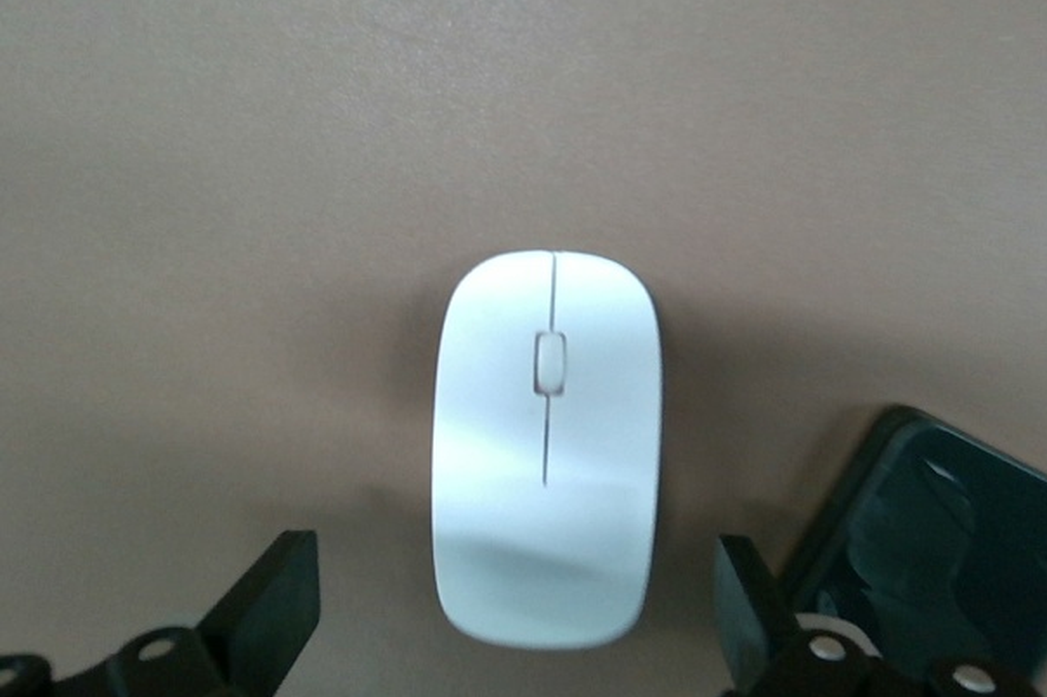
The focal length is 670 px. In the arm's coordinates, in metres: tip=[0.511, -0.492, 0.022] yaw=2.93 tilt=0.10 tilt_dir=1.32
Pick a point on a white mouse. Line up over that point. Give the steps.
White mouse: pixel (550, 446)
Spot straight below the gripper: (521, 520)
Offset right in the picture ≈ 0.009 m
Offset up in the picture ≈ 0.021 m
Picture right, in the arm's axes = (cos(yaw), sin(yaw)) = (cos(2.93), sin(2.93)) = (-0.978, 0.210)
Picture up, in the arm's axes = (-sin(yaw), cos(yaw)) = (-0.210, -0.978)
Move = offset right × picture right + offset up × picture up = 0.009 × (-0.978, 0.210) + 0.021 × (-0.210, -0.978) = (-0.013, -0.019) m
Target = tip + move = (0.511, -0.492) + (-0.013, -0.019) = (0.498, -0.511) m
Length of the move = √((-0.013)² + (-0.019)²) = 0.023 m
Lined up to begin with (within 0.02 m)? 0.023 ≥ 0.02, so no
